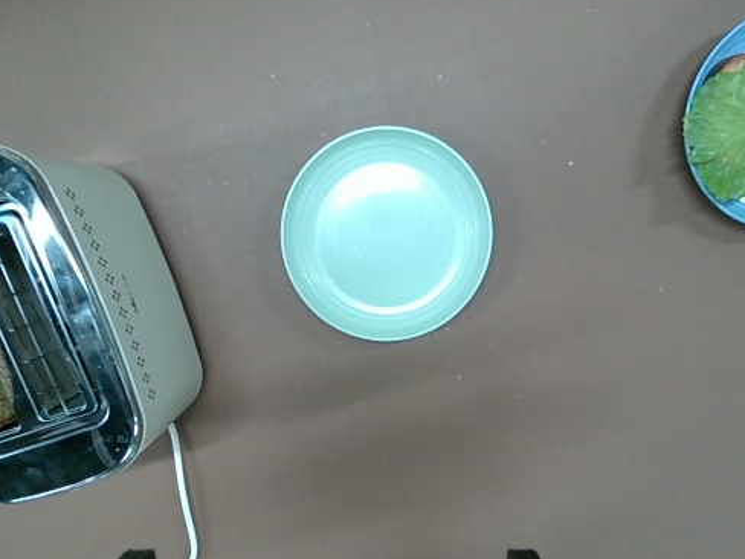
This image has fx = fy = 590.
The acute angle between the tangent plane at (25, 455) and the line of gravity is 85 deg.
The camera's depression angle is 85 deg.
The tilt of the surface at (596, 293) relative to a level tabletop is 0 deg.
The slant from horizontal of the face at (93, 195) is 89 deg.
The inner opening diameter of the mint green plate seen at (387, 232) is 7.3 inches.
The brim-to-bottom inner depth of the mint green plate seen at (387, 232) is 0.6 inches.
